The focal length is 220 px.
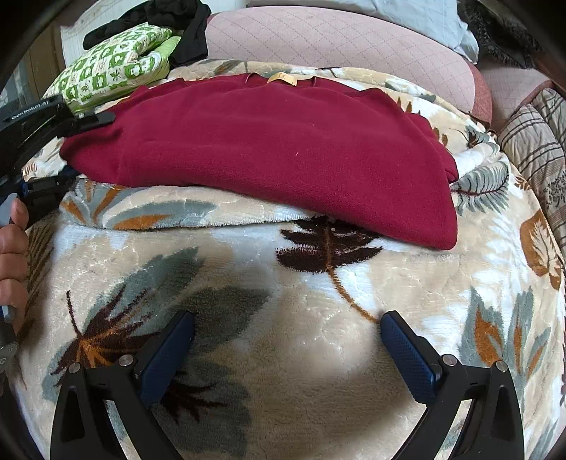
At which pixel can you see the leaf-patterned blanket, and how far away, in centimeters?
(289, 353), 9.4 centimeters

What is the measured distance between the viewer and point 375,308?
106 millimetres

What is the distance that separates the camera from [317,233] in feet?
0.427

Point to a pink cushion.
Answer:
(339, 38)

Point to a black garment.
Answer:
(170, 20)

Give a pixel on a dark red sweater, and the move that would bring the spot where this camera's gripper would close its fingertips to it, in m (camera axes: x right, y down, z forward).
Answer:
(269, 141), offset (-0.013, -0.123, 0.027)

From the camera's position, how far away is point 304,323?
0.336ft

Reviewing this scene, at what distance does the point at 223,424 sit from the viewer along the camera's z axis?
7.4 centimetres

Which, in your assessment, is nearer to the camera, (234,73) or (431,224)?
(431,224)

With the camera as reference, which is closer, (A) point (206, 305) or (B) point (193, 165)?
(A) point (206, 305)

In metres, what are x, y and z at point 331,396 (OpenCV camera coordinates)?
(0.022, 0.067, 0.083)

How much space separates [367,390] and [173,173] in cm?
17.7

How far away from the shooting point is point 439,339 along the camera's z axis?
9.2 cm

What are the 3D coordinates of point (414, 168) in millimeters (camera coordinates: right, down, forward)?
(102, -65, 142)

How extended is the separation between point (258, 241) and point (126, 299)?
8.8 centimetres

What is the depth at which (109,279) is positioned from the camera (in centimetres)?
10.5

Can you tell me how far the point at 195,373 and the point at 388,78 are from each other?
0.492m

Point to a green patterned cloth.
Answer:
(116, 66)

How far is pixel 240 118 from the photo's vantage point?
175 mm

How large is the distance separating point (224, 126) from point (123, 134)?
0.399 ft

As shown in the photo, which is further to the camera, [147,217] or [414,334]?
[147,217]

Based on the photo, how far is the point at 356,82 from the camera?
10.29 inches
